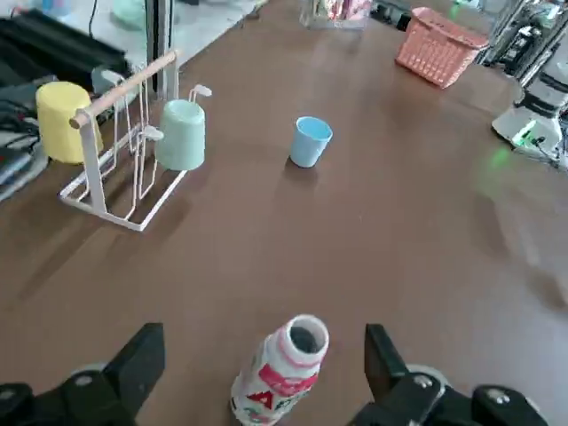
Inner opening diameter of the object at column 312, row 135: 7.2 cm
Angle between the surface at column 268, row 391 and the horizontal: 87 deg
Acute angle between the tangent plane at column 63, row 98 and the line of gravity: 81 deg
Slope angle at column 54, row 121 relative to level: 81 deg
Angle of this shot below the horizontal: 45 deg
